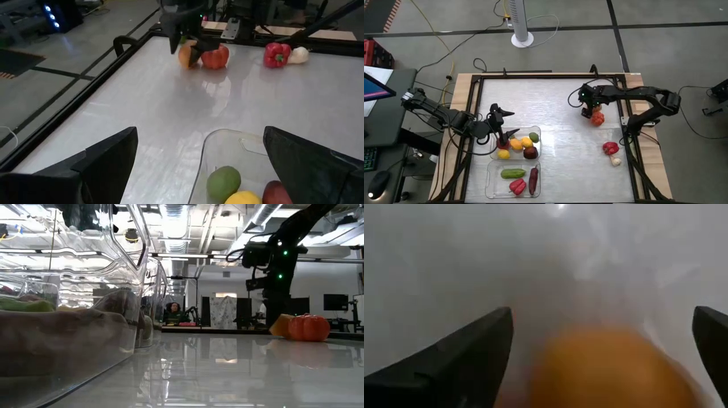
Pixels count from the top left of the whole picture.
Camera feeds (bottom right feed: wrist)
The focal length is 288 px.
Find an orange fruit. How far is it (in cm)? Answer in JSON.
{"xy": [613, 375], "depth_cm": 14.5}
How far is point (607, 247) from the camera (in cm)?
15.1
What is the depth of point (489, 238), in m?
0.141
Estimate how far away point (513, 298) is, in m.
0.144
